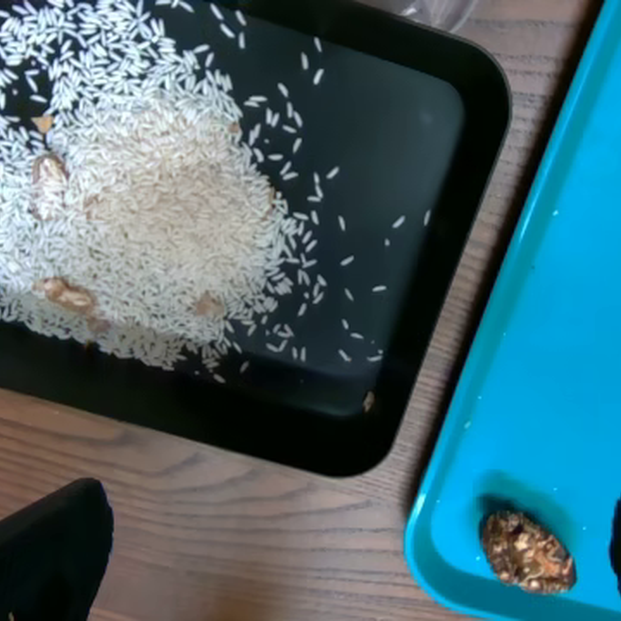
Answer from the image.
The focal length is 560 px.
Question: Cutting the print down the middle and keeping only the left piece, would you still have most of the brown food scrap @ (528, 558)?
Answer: no

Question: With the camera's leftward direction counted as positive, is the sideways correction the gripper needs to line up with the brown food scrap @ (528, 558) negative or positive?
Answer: negative

